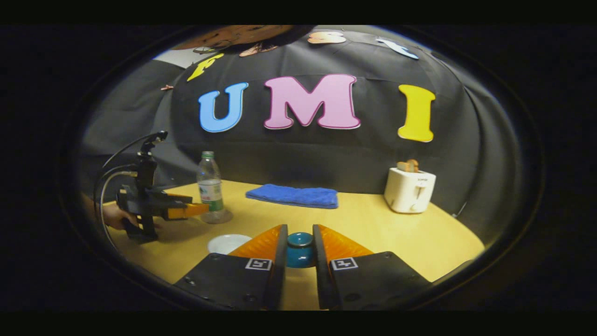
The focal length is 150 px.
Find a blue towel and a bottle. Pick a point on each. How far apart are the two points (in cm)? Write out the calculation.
Blue towel: at (314, 197), depth ≈ 51.7 cm
Bottle: at (218, 216), depth ≈ 34.3 cm
Offset across the image ≈ 27.2 cm
Depth offset = 51.7 − 34.3 = 17.4 cm
Straight-line distance = √(offset across the image² + depth offset²) = √(27.2² + 17.4²) = 32.3 cm
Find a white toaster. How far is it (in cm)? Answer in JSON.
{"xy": [409, 185], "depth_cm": 35.0}
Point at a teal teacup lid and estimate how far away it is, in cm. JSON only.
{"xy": [299, 239], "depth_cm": 12.1}
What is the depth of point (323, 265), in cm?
7.3
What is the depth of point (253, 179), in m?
0.709
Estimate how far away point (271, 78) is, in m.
0.570
